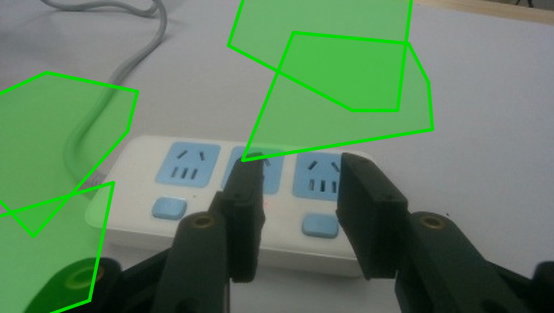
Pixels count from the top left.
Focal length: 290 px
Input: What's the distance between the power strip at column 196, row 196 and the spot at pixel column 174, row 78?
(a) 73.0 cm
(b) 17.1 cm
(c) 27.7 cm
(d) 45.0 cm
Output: (b)
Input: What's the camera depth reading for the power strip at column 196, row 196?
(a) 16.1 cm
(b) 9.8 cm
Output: (a)
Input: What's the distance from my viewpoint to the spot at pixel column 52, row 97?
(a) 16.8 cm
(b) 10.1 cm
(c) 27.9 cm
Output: (c)
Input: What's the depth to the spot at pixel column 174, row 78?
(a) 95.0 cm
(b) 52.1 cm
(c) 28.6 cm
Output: (c)
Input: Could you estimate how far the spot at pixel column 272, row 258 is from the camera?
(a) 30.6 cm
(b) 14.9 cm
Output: (b)
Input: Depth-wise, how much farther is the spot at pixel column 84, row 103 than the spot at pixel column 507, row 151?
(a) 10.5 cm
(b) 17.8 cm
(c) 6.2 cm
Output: (c)
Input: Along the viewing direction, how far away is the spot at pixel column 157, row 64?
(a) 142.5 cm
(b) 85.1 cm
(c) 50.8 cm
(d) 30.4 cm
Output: (d)
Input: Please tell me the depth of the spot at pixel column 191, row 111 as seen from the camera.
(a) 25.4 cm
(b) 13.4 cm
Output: (a)
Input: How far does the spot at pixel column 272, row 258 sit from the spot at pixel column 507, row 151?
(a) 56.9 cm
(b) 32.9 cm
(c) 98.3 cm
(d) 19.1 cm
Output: (d)
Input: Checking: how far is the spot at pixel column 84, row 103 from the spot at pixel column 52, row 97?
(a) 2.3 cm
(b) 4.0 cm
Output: (b)
